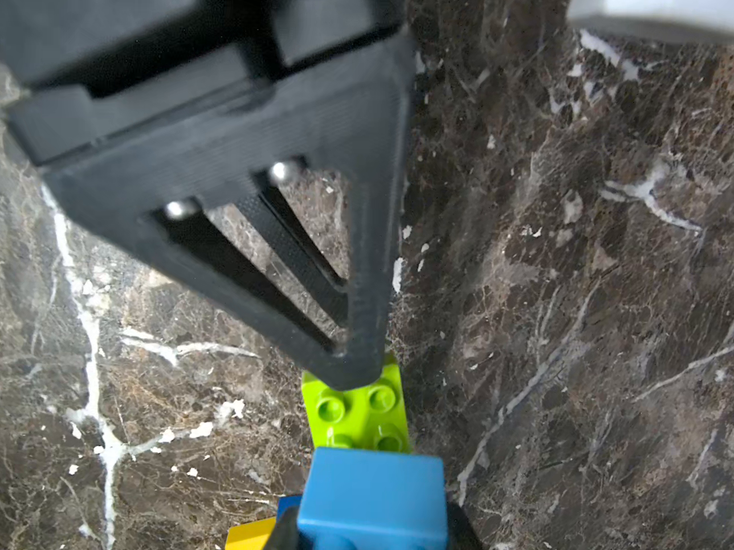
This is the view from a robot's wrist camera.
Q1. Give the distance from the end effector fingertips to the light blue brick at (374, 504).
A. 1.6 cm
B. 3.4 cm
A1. A.

